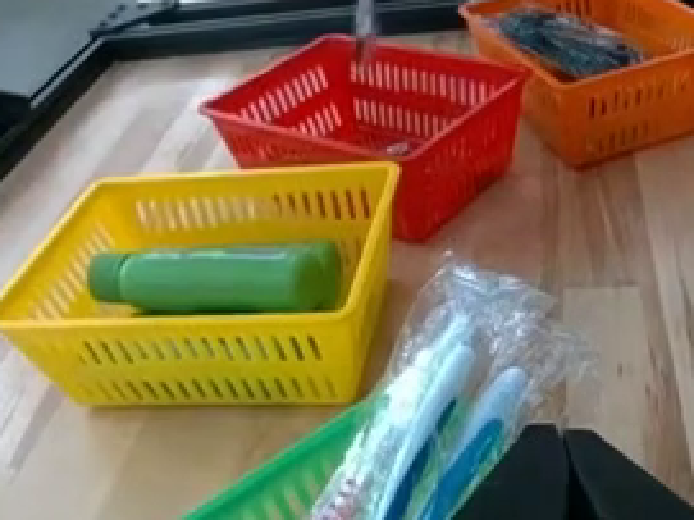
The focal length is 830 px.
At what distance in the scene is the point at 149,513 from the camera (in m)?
0.319

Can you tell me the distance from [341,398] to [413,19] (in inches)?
16.65

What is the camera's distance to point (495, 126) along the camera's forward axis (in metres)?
0.442

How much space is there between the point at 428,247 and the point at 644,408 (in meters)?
0.157

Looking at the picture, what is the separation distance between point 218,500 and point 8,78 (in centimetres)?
334.2

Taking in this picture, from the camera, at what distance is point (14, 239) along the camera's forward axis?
52.8 centimetres

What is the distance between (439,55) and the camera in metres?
0.485

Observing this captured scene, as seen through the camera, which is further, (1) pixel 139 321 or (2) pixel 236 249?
(2) pixel 236 249

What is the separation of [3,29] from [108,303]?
3.720 meters

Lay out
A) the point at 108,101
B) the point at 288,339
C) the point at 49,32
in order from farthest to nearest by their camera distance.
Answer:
the point at 49,32 > the point at 108,101 > the point at 288,339

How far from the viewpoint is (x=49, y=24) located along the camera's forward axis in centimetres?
373.0

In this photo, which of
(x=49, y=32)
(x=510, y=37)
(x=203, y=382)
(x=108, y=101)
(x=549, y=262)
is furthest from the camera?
(x=49, y=32)

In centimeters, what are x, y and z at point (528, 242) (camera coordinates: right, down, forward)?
(9.2, -0.9, 41.5)

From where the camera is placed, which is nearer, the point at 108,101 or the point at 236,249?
the point at 236,249

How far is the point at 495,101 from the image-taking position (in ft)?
1.421

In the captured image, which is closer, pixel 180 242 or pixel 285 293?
pixel 285 293

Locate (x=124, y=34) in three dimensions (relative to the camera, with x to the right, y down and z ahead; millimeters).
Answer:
(-181, -186, 750)

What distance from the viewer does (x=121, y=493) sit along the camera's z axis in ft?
1.089

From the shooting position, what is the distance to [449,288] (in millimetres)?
245

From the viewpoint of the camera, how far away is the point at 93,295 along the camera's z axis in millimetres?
385

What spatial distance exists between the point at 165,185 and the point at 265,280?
9.8 cm

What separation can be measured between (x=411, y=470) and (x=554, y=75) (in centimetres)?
30.5

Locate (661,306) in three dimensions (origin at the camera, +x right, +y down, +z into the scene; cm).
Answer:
(14.0, 2.0, 35.3)
